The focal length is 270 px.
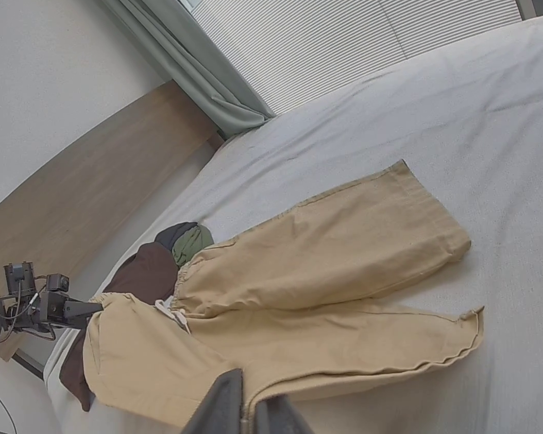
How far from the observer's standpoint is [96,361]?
9.47 inches

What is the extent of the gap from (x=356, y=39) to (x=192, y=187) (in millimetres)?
967

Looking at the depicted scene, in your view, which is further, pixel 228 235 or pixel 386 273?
pixel 228 235

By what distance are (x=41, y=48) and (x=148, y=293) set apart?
1266 mm

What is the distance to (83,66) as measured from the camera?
99.3cm

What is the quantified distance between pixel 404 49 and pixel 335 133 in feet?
2.303

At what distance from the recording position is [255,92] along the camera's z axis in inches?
51.38

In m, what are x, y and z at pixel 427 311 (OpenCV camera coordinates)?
(0.149, 0.086, 0.226)

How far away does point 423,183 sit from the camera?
1.189ft

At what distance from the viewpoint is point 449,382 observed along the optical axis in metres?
0.167

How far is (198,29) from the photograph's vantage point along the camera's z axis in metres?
1.103

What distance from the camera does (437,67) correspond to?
690 millimetres

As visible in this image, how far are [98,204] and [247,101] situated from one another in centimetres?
87.9

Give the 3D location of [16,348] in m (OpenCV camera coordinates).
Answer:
(-0.860, 0.439, 0.596)

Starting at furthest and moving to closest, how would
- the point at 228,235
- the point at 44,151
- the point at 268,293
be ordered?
the point at 44,151, the point at 228,235, the point at 268,293

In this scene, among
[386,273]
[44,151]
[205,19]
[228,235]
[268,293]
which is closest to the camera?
[386,273]

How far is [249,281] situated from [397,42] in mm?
1182

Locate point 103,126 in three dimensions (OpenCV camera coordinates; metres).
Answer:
(-0.737, -0.417, 1.024)

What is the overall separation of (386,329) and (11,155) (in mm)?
1258

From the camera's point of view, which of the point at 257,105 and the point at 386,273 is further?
the point at 257,105

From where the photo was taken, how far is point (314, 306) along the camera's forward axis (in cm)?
29.7

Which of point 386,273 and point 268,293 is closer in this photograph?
point 386,273

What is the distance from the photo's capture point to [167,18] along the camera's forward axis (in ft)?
3.478
